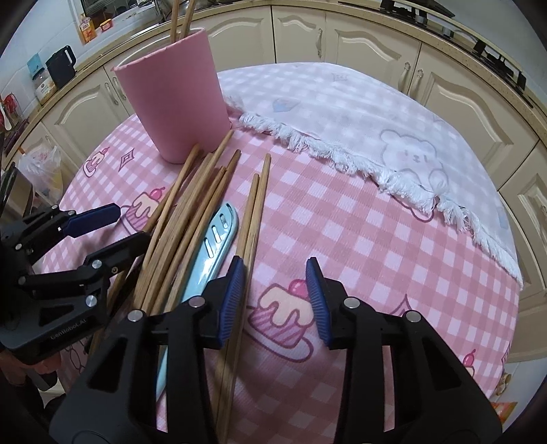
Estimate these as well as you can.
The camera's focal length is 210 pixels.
light blue slotted utensil position in the image: <216, 243>
depth to the spot at pixel <369, 79>: 24.0 cm
